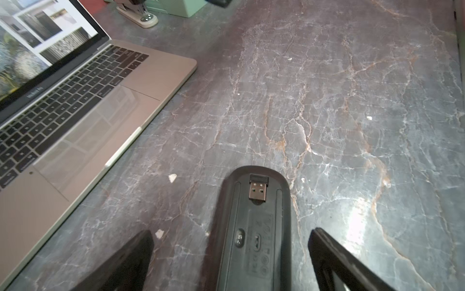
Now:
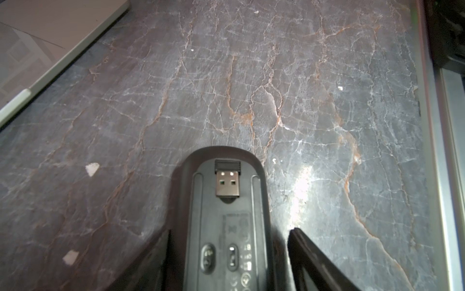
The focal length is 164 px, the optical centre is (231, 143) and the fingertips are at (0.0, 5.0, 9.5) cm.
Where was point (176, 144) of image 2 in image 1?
[226, 163]
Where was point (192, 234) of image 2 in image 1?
[230, 222]
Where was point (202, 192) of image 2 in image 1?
[239, 195]
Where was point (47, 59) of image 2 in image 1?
[150, 108]
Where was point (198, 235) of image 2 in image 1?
[234, 223]
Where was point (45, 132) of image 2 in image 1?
[147, 153]
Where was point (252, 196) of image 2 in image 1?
[276, 203]
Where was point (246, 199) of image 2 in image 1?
[271, 204]
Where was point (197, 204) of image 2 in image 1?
[235, 202]
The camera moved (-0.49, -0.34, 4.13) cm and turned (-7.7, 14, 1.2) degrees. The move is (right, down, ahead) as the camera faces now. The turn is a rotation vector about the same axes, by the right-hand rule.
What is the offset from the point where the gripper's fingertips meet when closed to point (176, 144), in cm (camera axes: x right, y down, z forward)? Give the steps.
Same point in image 1: (226, 163)
Lens distortion: small
Corrected for the turn = (226, 163) rotated by (7.7, -14, -1.2) degrees = (185, 142)
Parallax in x = 185 - 176 = 9 px, too small to triangulate
Depth by eye ≈ 12.3 cm
Right of the camera = (x - centre x) * depth / focal length = (176 - 231) * 12.3 / 164 = -4.1 cm
Down from the camera = (y - centre y) * depth / focal length = (144 - 143) * 12.3 / 164 = 0.1 cm
Offset = (right, down, depth) - fingertips = (-4.1, 0.1, 12.3) - (0.0, 5.0, 9.5) = (-4.1, -4.9, 2.8) cm
Between the fingers? no
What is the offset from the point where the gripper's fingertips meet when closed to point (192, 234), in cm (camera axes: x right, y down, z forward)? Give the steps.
Same point in image 1: (230, 222)
Lens distortion: small, but non-square pixels can throw off triangulation
Depth by eye ≈ 7.9 cm
Right of the camera ≈ -1.9 cm
Down from the camera ≈ 4.1 cm
Offset = (right, down, depth) - fingertips = (-1.9, 4.1, 7.9) - (0.0, 5.0, 9.5) = (-1.9, -0.9, -1.6) cm
Between the fingers? maybe
